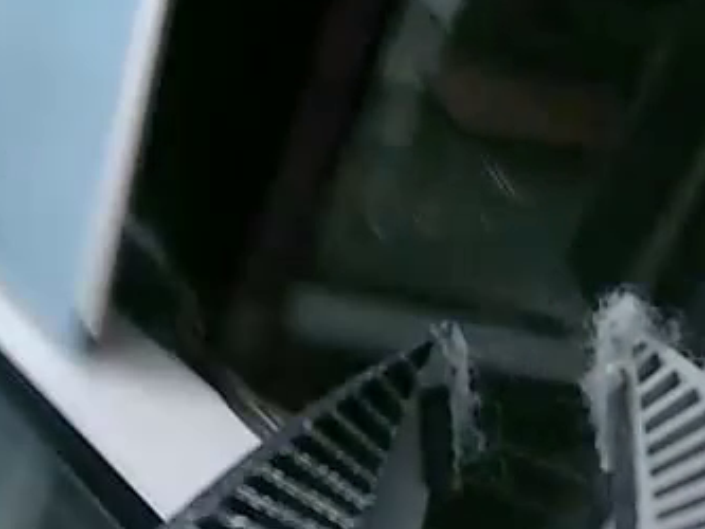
**Which of the two, the spot at pixel [314, 290] or the spot at pixel [502, 66], is further from the camera?**
the spot at pixel [314, 290]

**Which of the two, the spot at pixel [193, 449] or the spot at pixel [638, 138], is further from the camera?**
the spot at pixel [193, 449]

**Which of the two, the spot at pixel [553, 265] or the spot at pixel [56, 409], is further from the camera?**
the spot at pixel [56, 409]

**Can you tell how far the spot at pixel [111, 172] is from the camera in cm?**
about 74.0 cm

